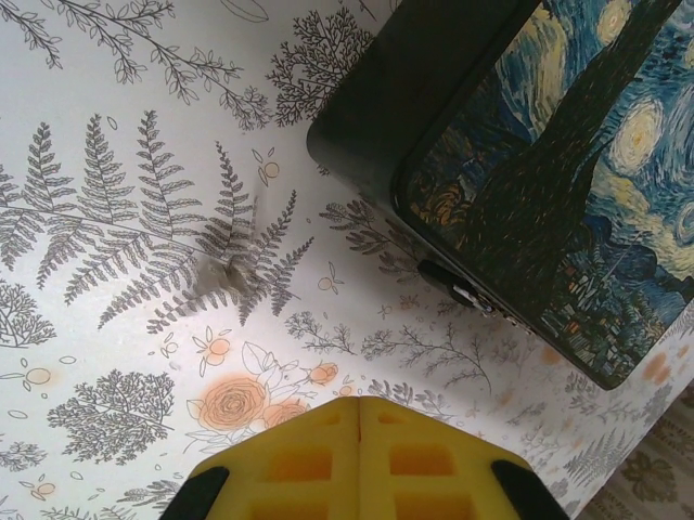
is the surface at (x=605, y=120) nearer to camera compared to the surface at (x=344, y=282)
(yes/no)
Yes
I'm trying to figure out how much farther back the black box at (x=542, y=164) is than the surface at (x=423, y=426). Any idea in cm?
8.3 centimetres
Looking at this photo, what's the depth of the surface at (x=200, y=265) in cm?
20.6 centimetres
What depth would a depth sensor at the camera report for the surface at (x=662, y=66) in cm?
16.4 centimetres
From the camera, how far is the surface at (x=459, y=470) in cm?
6.2 centimetres
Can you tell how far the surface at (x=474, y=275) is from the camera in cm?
16.7 centimetres
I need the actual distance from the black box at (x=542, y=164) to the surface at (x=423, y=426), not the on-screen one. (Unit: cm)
12.2 centimetres
